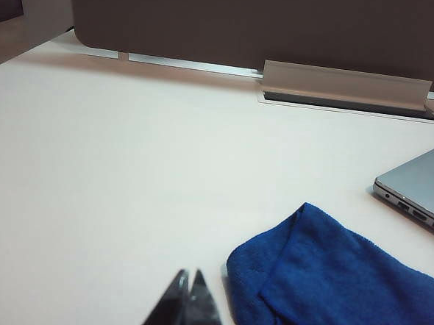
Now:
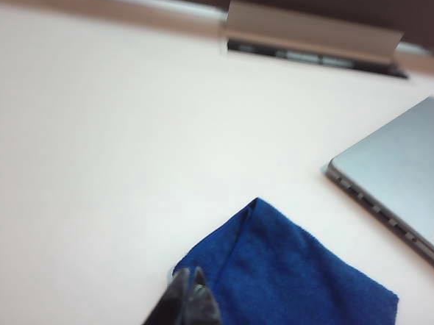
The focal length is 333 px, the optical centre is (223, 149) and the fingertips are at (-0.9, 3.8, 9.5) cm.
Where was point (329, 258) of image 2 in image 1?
[385, 257]
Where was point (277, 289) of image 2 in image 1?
[334, 283]
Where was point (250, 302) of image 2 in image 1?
[307, 292]
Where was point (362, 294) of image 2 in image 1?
[426, 289]
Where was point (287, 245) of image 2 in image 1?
[340, 246]
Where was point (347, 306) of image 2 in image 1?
[411, 301]
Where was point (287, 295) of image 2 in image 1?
[345, 289]
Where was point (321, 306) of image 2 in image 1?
[383, 300]
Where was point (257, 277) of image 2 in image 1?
[312, 271]
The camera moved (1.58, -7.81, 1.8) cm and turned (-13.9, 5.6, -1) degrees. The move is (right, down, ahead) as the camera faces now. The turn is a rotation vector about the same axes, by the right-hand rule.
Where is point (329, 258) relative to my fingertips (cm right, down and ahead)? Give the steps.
In image 1: (385, 257)
Lens distortion: small
With the camera's turn undone = (385, 257) rotated by (13.9, -5.6, 1) degrees = (339, 172)
Disparity in y = 172 − 258 = -86 px
Pixels from centre = 172 − 149 = 23 px
Depth = (focal length × move down − pixels from centre × move ahead) ÷ disparity = (333 × (-7.81) − 23 × 1.8) ÷ (-86) = (-2600.73 − 41.4) ÷ (-86) = -2642.13 ÷ (-86) = 30.7 cm
Right of the camera = (x − centre x) × depth ÷ focal length = (329 − 223) × 30.7 ÷ 333 = 9.8 cm
Down from the camera = (y − centre y) × depth ÷ focal length = (258 − 149) × 30.7 ÷ 333 = 10.0 cm
From the fingertips = (right, down, depth) − fingertips = (9.8, 10.0, 30.7) − (-0.9, 3.8, 9.5) = (10.7, 6.2, 21.2) cm
Between the fingers? no
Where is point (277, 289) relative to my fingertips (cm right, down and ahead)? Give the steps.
In image 1: (334, 283)
Lens distortion: small
With the camera's turn undone = (334, 283) rotated by (13.9, -5.6, 1) degrees = (292, 195)
Disparity in y = 195 − 289 = -94 px
Pixels from centre = 195 − 149 = 46 px
Depth = (focal length × move down − pixels from centre × move ahead) ÷ disparity = (333 × (-7.81) − 46 × 1.8) ÷ (-94) = (-2600.73 − 82.8) ÷ (-94) = -2683.53 ÷ (-94) = 28.5 cm
Right of the camera = (x − centre x) × depth ÷ focal length = (277 − 223) × 28.5 ÷ 333 = 4.6 cm
Down from the camera = (y − centre y) × depth ÷ focal length = (289 − 149) × 28.5 ÷ 333 = 12.0 cm
From the fingertips = (right, down, depth) − fingertips = (4.6, 12.0, 28.5) − (-0.9, 3.8, 9.5) = (5.5, 8.2, 19.0) cm
Between the fingers? no
